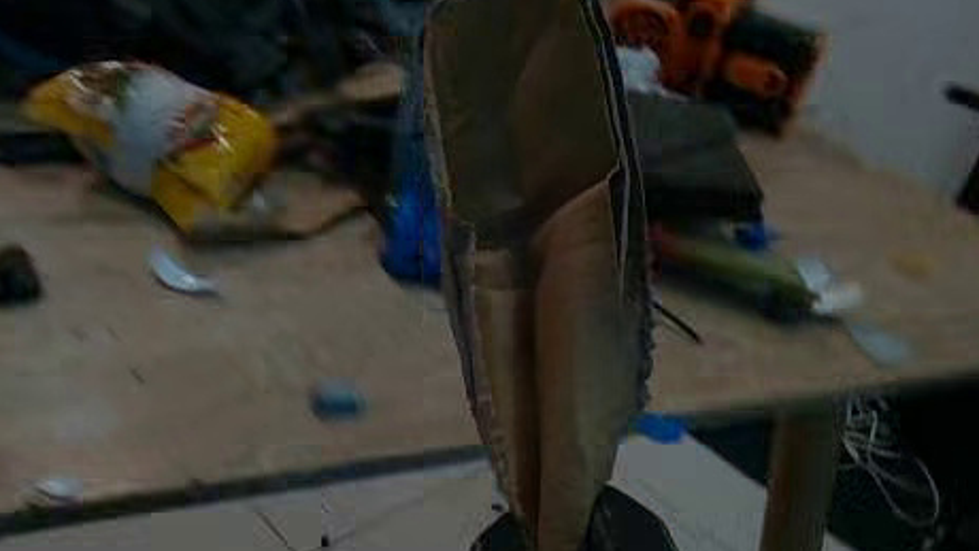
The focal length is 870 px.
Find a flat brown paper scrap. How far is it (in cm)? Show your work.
Pixel: (543, 260)
Endpoints: (442, 257), (648, 238)
Apparent span = sqrt((648 - 442)**2 + (257 - 238)**2) = 207 px
Actual span ~ 2.7 cm
Distance = focal length * actual span / apparent span = 870 * 2.7 / 207 = 11.3 cm
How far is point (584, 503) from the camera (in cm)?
9.5
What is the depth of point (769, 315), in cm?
48.2
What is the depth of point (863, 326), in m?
0.500
